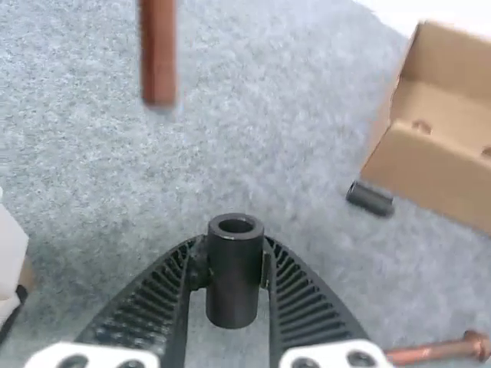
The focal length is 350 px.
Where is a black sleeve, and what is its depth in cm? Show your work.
Pixel: (234, 286)
Endpoints: (234, 328), (235, 213)
Span in the image = √((235 - 234)² + (328 - 213)²) = 115 px
Actual span ≈ 4.3 cm
Distance = focal length × actual span / span in the image = 350 × 4.3 / 115 = 13.1 cm
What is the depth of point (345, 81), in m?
0.40
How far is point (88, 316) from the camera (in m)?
0.22
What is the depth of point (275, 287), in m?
0.10
